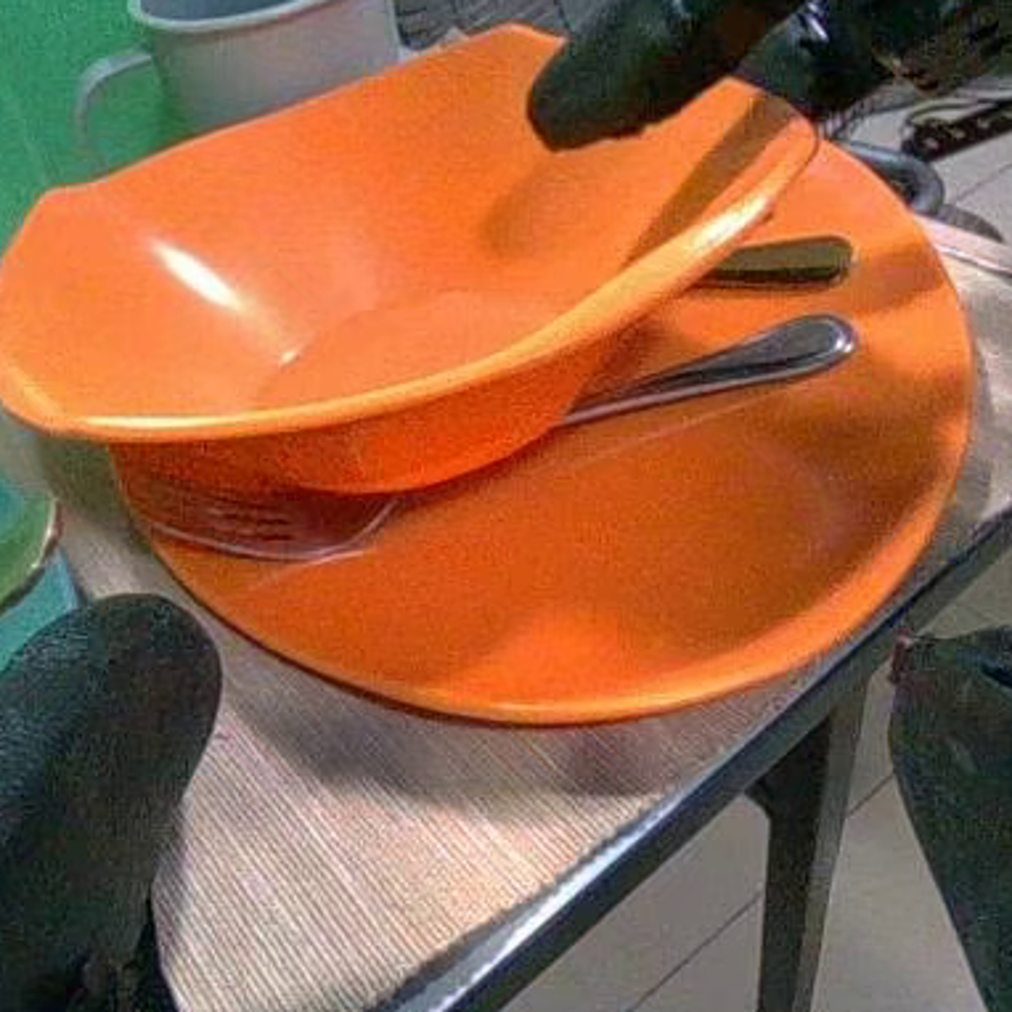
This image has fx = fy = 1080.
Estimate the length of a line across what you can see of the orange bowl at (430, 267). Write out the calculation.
Real size ≈ 15.7 cm
Opposite edges: (24, 417), (810, 129)
Apparent size = √((810 - 24)² + (417 - 129)²) = 837 px
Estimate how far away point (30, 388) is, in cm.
21.7
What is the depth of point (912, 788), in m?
0.097
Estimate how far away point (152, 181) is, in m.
0.296
